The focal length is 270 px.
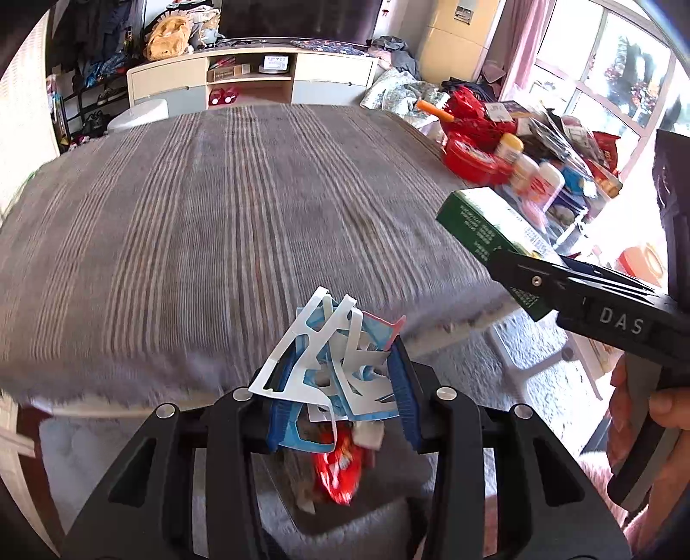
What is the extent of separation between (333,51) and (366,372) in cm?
161.0

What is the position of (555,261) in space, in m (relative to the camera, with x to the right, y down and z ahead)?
(0.141, -0.011, 0.137)

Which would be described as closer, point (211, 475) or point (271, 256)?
point (211, 475)

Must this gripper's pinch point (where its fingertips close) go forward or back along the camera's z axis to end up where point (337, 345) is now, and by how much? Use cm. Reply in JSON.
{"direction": "back", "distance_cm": 2.0}

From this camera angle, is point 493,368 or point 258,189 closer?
point 258,189

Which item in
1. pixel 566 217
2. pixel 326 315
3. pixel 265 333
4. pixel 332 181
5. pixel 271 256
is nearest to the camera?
pixel 326 315

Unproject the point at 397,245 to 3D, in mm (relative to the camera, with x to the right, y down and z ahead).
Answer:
(54, -33, 271)

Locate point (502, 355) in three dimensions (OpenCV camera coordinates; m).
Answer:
(0.458, 0.227, 0.654)

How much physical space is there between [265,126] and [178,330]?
384 mm

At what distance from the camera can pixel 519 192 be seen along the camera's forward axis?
42.6 cm

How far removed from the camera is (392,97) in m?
1.360

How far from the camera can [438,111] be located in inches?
18.78

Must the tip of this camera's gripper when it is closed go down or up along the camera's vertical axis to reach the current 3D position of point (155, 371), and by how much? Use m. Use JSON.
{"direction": "down", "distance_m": 0.048}

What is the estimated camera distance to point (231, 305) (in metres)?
0.195

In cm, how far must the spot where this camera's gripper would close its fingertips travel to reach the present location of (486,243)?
10.2

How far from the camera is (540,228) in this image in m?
0.375

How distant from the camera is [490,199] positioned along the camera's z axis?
16.1 cm

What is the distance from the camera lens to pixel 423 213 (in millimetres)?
318

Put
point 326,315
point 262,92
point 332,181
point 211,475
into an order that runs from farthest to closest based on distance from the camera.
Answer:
point 262,92, point 332,181, point 326,315, point 211,475

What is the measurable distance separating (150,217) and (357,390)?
0.278m

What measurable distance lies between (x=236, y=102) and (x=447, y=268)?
160.2cm

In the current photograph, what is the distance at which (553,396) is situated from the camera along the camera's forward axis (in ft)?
1.940

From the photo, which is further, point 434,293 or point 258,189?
point 258,189

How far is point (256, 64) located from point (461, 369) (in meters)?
1.797

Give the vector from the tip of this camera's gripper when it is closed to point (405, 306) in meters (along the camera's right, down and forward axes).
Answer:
(0.056, -0.008, 0.111)

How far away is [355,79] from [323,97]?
0.739 ft

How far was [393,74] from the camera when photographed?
1.327 metres
